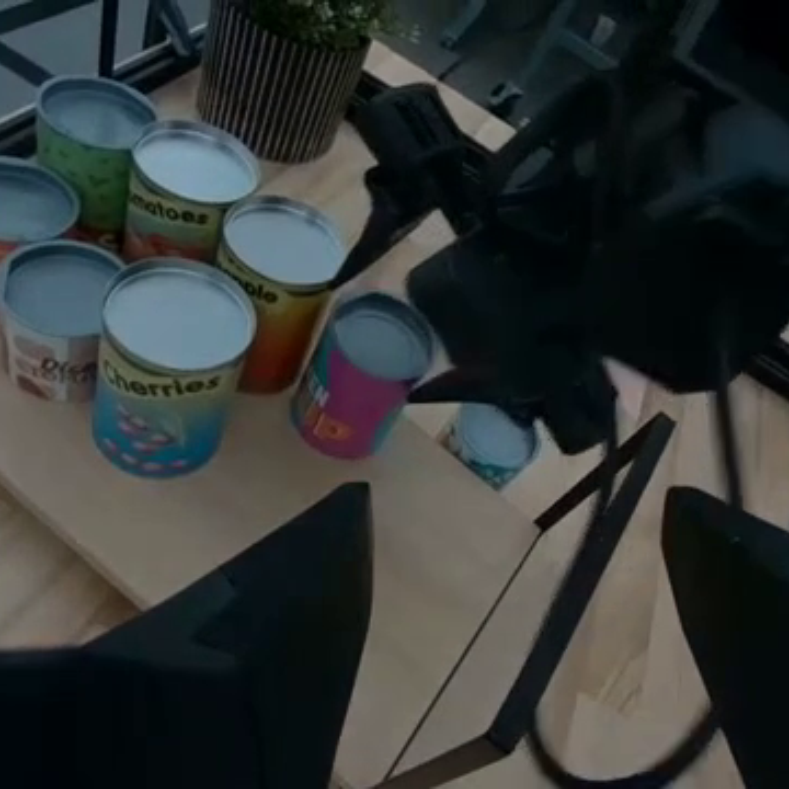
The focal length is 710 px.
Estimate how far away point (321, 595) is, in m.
0.076
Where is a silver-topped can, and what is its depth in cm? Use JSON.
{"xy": [7, 204], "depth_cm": 37.1}
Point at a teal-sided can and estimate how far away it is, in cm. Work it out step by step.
Pixel: (489, 439)
Edges: (458, 413), (525, 466)
Span in pixels = √((525 − 458)² + (466 − 413)²) = 85 px
Actual span ≈ 5.9 cm
Distance = focal length × actual span ÷ span in pixels = 710 × 5.9 ÷ 85 = 49.3 cm
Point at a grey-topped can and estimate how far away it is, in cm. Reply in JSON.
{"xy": [95, 112], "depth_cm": 40.2}
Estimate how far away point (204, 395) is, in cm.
33.1
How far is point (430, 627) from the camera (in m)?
0.397
